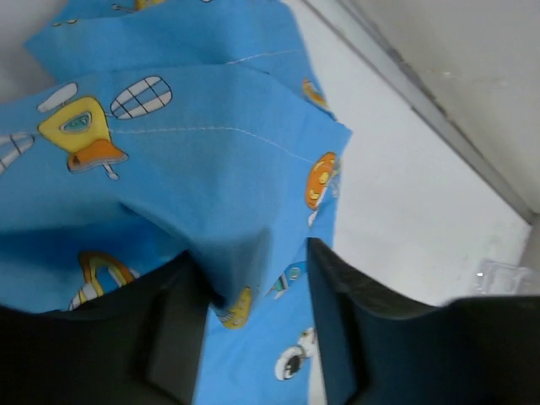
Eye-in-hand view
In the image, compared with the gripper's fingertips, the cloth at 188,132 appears higher.
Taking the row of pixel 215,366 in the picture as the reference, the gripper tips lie above it.
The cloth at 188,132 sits 5.7 centimetres from the gripper's fingertips.
